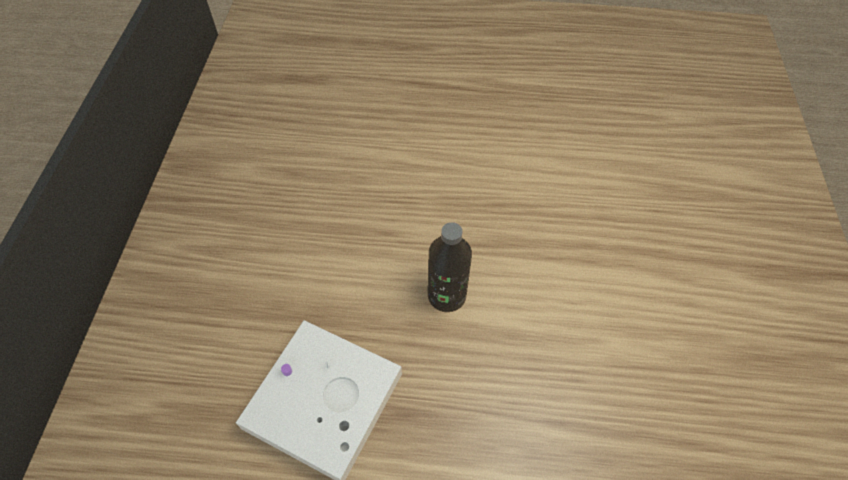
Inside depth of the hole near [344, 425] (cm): 3
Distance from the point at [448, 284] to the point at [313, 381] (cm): 25
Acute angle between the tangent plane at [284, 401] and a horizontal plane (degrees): 0
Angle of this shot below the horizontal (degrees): 57
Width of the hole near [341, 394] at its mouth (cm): 5
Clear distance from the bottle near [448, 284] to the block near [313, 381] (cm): 12
